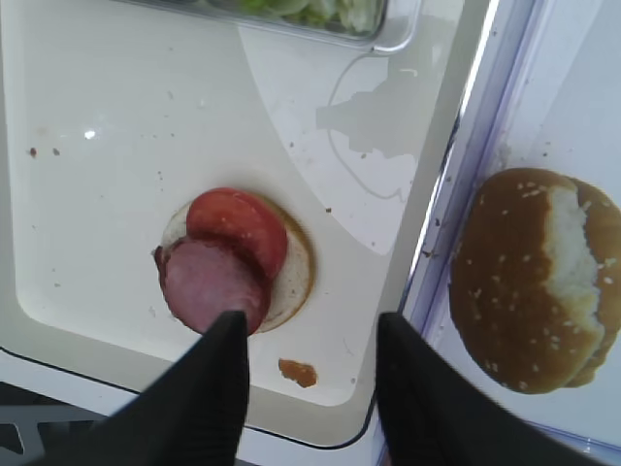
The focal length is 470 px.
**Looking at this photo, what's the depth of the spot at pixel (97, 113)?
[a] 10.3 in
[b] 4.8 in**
a

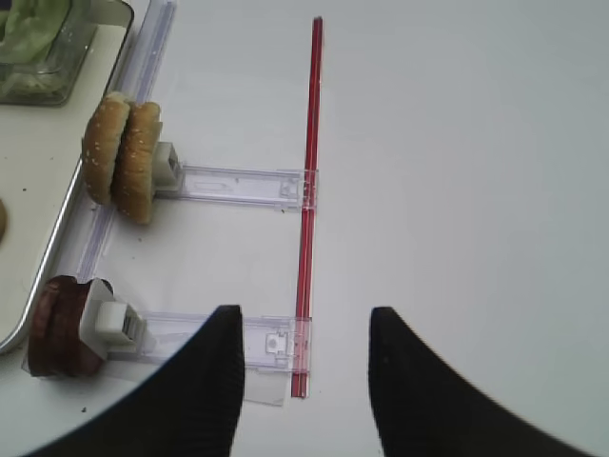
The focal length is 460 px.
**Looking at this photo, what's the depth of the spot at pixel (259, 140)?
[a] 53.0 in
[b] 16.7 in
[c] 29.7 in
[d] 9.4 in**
b

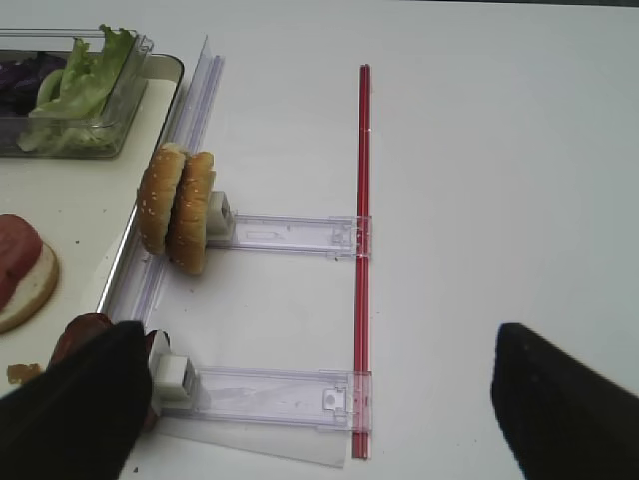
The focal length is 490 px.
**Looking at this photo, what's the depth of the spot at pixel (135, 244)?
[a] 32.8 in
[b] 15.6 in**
b

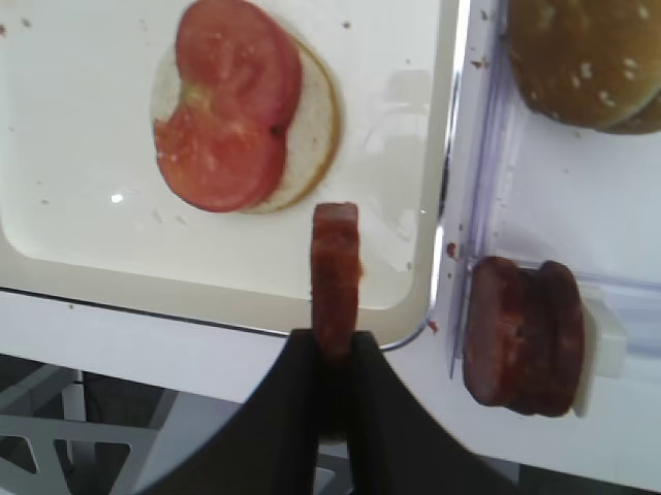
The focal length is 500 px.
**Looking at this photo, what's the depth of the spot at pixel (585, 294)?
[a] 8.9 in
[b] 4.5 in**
a

